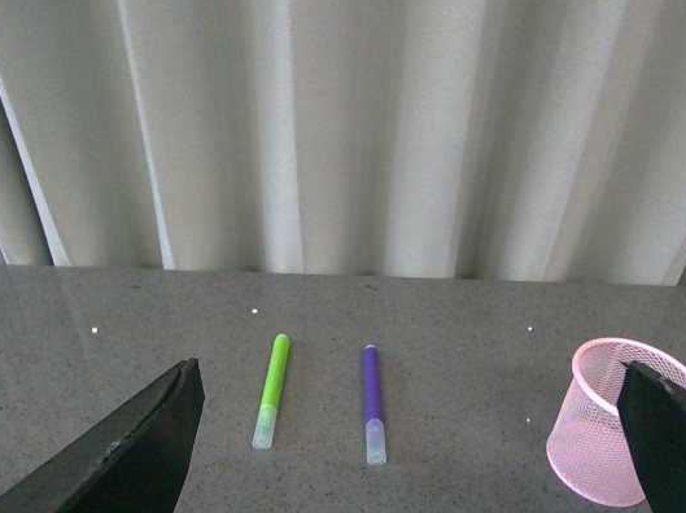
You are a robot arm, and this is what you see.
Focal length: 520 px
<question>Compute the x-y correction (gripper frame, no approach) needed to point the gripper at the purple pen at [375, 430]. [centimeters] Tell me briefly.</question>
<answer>You'd move 1 centimeter right and 26 centimeters down.</answer>
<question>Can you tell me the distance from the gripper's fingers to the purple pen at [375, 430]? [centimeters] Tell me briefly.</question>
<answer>Estimated at 35 centimeters.</answer>
